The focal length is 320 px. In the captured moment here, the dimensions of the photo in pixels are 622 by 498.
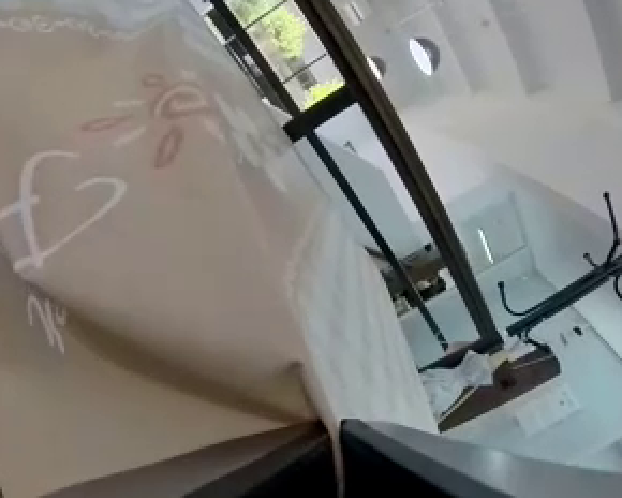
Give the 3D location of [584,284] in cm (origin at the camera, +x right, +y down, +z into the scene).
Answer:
(77.9, 9.3, 74.1)

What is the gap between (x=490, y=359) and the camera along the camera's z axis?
0.770 metres

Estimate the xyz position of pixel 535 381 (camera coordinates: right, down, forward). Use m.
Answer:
(1.190, 0.700, 1.414)

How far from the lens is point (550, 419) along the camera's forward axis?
100.57 inches

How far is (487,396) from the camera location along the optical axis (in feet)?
4.842

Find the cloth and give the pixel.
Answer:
[149, 260]

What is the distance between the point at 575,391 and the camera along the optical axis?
2554 mm

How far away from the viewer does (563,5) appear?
212.1 cm

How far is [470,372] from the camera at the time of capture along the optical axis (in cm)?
76.4

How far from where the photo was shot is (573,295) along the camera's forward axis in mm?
750

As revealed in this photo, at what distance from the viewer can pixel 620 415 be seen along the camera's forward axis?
6.757ft
